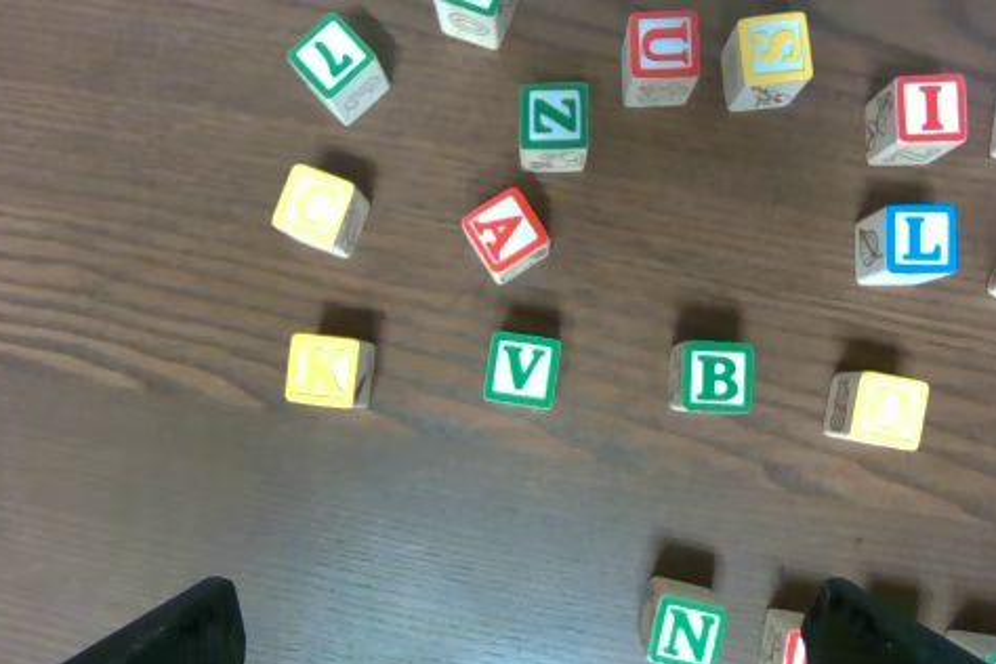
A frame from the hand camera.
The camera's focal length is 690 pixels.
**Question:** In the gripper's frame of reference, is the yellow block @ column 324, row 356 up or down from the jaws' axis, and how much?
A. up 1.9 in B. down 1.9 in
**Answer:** B. down 1.9 in

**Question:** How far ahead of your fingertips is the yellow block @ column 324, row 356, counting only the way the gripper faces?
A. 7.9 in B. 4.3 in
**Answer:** A. 7.9 in

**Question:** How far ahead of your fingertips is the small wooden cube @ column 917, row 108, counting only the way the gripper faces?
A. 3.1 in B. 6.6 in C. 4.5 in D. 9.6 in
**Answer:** D. 9.6 in

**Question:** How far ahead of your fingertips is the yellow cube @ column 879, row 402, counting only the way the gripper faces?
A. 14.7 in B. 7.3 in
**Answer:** B. 7.3 in

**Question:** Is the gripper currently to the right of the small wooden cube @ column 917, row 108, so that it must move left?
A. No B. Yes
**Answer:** A. No

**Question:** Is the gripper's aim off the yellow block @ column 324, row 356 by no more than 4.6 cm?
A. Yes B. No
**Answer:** B. No

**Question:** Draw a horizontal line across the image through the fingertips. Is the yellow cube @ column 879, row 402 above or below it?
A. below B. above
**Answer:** B. above

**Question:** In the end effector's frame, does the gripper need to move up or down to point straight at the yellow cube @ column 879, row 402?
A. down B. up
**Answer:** A. down

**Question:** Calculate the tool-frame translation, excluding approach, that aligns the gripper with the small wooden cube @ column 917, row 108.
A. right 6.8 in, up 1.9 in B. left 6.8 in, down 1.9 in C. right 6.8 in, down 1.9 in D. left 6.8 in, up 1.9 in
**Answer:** A. right 6.8 in, up 1.9 in

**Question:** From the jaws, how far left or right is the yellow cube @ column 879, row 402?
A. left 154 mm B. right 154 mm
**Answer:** B. right 154 mm

